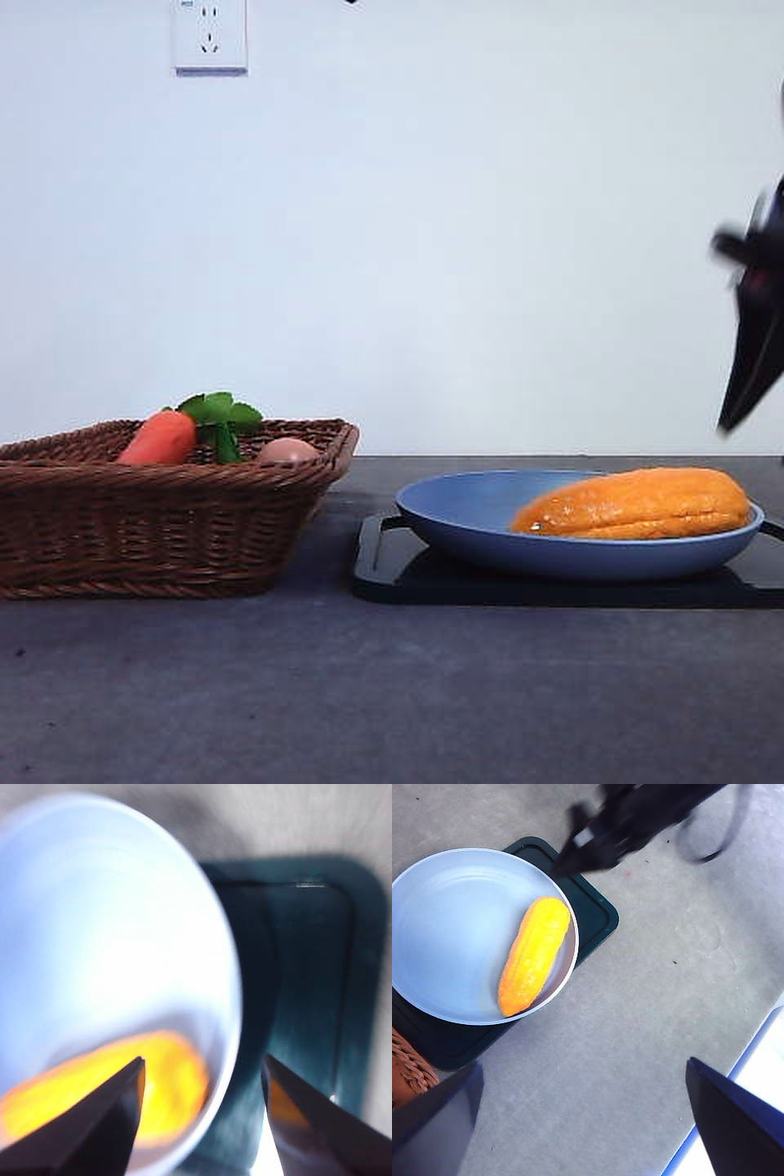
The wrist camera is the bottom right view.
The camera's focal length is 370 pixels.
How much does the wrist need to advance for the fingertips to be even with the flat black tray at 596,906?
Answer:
14.1 in.
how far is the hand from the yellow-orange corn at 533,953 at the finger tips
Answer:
9.8 in.
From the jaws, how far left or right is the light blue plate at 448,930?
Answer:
Left by 5.9 in.
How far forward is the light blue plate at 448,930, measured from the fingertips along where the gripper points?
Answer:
11.4 in.
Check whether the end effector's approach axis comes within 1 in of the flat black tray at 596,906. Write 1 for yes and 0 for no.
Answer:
1
